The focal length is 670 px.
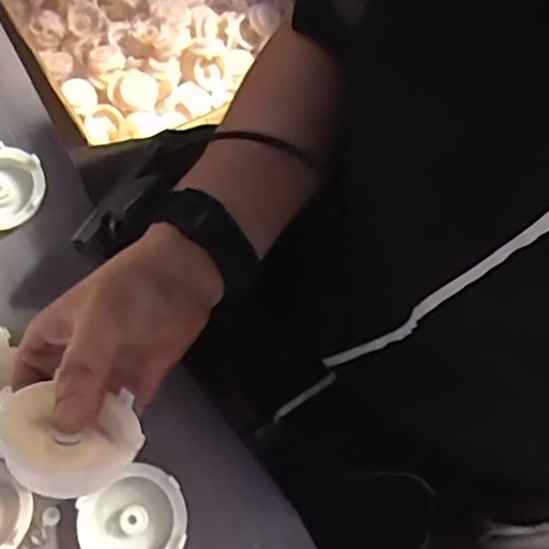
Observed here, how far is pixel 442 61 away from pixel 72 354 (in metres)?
0.233

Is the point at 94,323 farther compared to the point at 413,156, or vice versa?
the point at 413,156

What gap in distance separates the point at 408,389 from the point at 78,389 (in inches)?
9.43

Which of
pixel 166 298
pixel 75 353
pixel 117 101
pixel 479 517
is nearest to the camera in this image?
pixel 75 353

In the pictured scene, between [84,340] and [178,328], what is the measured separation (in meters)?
0.052

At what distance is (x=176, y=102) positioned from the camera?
35.66 inches

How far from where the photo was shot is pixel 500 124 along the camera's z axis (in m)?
0.358

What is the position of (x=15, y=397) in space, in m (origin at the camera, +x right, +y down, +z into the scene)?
(-0.103, 0.049, 0.261)

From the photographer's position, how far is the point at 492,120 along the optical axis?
358 mm

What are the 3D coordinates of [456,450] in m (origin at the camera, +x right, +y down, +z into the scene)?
(0.118, 0.114, 0.449)

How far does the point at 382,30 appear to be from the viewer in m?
0.331

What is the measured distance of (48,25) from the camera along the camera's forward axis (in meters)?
1.016

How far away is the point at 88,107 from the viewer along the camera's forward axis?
90.3cm

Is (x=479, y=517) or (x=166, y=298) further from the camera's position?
(x=479, y=517)

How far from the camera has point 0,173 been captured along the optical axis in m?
0.403

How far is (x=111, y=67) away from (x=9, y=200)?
58.2 centimetres

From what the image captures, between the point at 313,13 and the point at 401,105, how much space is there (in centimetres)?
8.1

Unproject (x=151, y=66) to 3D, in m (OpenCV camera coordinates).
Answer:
(-0.174, -0.294, 0.921)

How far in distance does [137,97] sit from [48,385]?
70.0 centimetres

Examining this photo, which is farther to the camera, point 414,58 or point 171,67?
point 171,67

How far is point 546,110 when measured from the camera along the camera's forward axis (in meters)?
0.352

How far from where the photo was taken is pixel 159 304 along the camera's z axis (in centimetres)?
29.8

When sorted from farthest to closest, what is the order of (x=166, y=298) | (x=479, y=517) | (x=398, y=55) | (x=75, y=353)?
1. (x=479, y=517)
2. (x=398, y=55)
3. (x=166, y=298)
4. (x=75, y=353)
